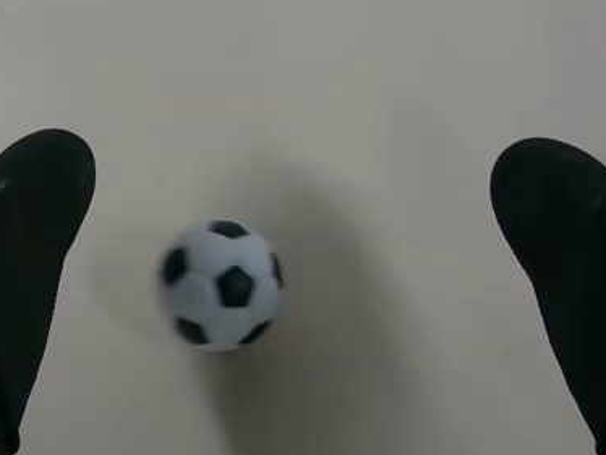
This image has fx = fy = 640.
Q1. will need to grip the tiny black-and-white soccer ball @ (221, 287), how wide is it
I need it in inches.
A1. That'd be about 0.8 in.

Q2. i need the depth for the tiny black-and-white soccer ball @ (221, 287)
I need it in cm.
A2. Somewhere near 11.0 cm.

